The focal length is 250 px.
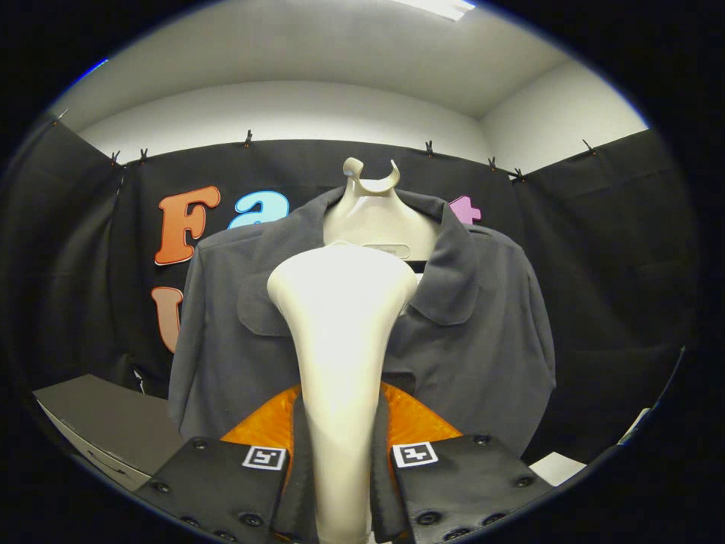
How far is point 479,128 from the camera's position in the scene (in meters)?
1.698

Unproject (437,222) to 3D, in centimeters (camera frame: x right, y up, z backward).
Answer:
(8.9, 6.7, -27.9)

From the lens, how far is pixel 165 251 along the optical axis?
77.4 cm

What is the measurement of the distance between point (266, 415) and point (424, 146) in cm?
137.4

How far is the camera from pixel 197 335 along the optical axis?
194 millimetres

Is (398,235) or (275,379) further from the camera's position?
(398,235)

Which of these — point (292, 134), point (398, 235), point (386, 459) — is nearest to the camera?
point (386, 459)

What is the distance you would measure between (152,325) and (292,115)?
1.549 meters

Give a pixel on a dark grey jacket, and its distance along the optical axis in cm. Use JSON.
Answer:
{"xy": [470, 340], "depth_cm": 23.7}

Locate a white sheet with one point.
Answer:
[557, 467]

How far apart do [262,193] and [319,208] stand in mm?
773

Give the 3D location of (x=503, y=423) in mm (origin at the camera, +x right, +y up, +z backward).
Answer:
(178, -205, -207)

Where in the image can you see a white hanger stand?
(372, 203)

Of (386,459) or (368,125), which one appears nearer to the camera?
(386,459)

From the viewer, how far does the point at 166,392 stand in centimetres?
74.1

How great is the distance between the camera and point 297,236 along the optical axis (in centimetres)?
23.8

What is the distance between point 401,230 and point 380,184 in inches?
2.74

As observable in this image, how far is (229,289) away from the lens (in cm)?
21.9

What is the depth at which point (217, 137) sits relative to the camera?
1.042m

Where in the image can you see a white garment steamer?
[341,340]

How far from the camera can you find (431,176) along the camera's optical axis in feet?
3.339
